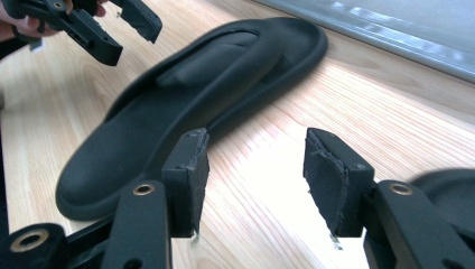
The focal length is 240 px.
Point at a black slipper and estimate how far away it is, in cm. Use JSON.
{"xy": [244, 63], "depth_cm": 18.2}
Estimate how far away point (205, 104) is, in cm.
17.8
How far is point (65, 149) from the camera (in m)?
0.256
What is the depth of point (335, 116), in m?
0.206
